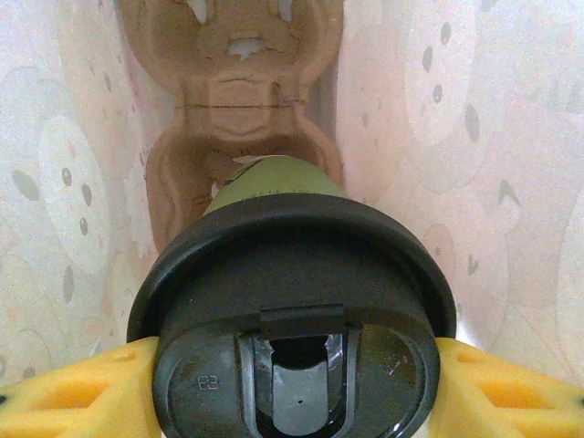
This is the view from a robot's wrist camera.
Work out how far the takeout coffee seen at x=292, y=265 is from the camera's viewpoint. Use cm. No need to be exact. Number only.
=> 8
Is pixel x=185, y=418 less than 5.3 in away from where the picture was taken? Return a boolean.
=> True
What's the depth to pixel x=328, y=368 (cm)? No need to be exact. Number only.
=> 8
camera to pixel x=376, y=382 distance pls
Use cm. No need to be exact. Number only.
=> 8
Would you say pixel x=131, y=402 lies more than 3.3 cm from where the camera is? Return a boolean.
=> True
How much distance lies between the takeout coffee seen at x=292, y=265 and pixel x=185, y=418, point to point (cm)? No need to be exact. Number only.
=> 4
